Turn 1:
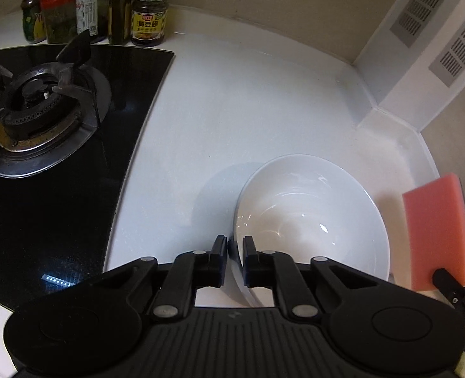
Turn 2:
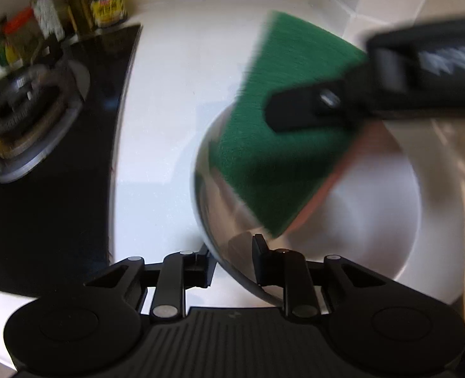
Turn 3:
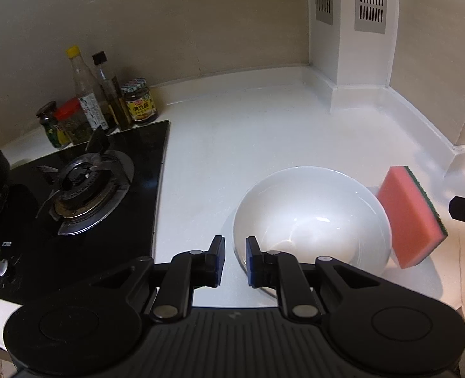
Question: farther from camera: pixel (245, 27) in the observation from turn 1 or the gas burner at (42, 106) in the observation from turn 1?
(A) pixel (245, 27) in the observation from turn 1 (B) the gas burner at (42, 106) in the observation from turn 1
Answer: (A)

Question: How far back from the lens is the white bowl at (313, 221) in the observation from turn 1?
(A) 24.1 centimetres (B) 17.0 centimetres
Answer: (A)

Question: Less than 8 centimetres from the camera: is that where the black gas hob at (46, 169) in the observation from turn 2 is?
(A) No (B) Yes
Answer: (A)

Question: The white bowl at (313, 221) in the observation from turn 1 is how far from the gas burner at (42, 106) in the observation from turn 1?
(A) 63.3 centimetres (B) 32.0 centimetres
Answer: (B)

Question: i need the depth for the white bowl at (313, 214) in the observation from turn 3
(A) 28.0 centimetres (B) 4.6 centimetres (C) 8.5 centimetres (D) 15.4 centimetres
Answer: (A)

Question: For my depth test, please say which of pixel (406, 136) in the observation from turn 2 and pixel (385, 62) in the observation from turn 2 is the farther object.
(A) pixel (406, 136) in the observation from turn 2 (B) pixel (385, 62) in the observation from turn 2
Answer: (A)

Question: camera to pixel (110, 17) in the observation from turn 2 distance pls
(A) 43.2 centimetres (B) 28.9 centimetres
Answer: (B)

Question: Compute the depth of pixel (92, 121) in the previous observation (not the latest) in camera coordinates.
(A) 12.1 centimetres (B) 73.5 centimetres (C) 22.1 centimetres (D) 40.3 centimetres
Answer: (C)

